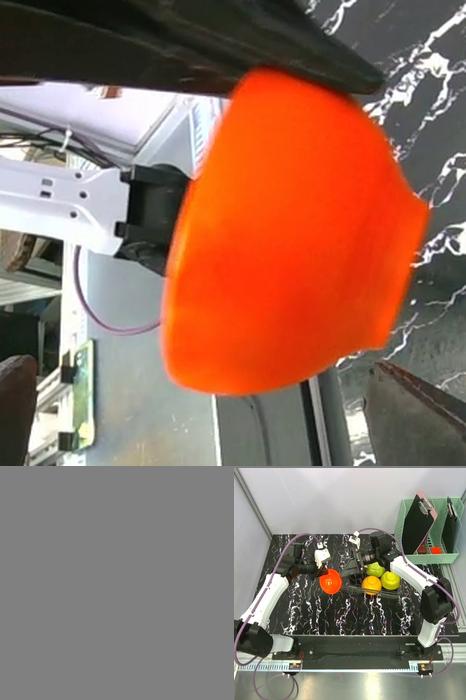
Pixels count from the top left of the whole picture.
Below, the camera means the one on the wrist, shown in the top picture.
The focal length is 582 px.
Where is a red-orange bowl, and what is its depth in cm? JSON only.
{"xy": [286, 228], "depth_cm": 14.4}
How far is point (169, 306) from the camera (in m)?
0.152
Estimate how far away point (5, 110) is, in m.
0.792
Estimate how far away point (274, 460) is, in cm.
49.6
